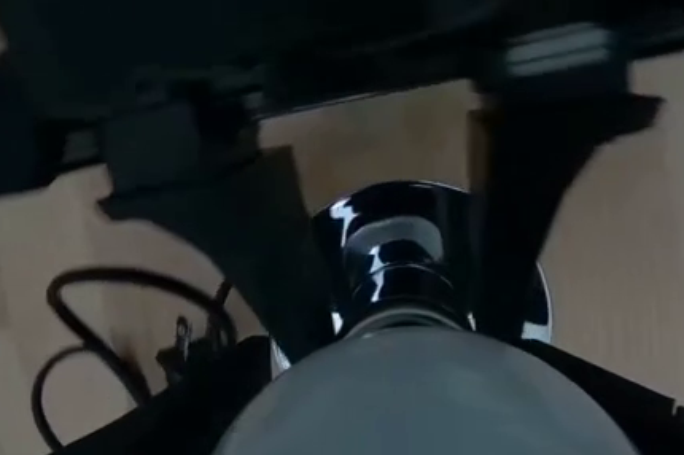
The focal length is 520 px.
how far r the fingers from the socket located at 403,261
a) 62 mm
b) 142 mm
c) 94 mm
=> a
